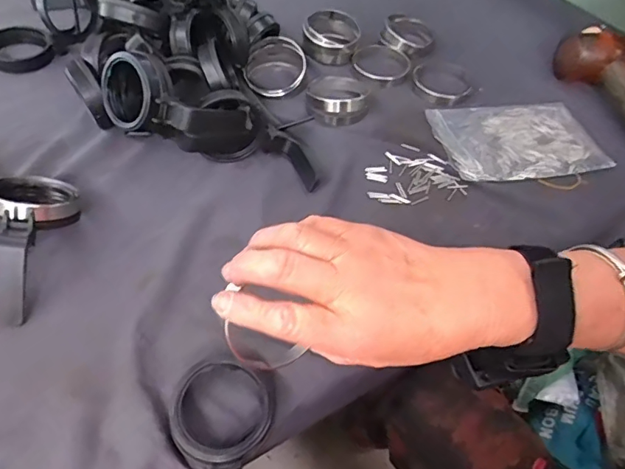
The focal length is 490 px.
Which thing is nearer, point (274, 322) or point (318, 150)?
point (274, 322)

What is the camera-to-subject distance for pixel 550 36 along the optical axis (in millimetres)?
672

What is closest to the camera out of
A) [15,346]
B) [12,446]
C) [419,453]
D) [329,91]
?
[12,446]

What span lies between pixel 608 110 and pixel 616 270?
37.3 cm

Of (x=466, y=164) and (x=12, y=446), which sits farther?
(x=466, y=164)

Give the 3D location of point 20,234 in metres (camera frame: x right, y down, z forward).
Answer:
(-0.220, 0.000, 0.362)

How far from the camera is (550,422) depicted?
773 millimetres

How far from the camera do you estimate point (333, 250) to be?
0.264 meters

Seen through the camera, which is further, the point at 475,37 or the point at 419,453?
the point at 475,37

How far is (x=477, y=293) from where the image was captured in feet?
0.884

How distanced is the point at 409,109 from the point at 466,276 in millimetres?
330

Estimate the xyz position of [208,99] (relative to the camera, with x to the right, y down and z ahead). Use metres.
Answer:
(-0.095, -0.123, 0.444)

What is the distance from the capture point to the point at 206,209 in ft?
1.517

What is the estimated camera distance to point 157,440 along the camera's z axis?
0.319 metres

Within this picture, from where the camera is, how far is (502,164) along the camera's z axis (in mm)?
509

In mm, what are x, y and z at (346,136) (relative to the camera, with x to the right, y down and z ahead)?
(36, -104, 517)

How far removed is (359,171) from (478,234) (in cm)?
13.0

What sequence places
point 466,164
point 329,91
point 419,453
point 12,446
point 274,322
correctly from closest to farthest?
1. point 274,322
2. point 12,446
3. point 419,453
4. point 466,164
5. point 329,91

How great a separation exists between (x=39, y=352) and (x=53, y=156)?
0.676ft

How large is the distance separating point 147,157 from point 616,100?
0.523m

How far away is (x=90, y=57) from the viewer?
46.5 centimetres

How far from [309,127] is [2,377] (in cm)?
35.0

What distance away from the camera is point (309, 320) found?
25.3 centimetres
